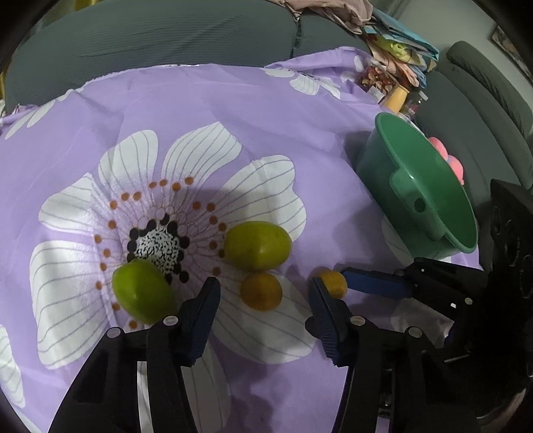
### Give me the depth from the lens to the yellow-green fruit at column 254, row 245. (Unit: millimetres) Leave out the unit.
125

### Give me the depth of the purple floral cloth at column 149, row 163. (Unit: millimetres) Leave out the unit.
133

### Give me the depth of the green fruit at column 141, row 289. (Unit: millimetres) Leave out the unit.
93

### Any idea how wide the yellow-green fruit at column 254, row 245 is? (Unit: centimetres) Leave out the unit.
4.4

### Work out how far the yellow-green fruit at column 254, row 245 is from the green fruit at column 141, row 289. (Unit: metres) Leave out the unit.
0.072

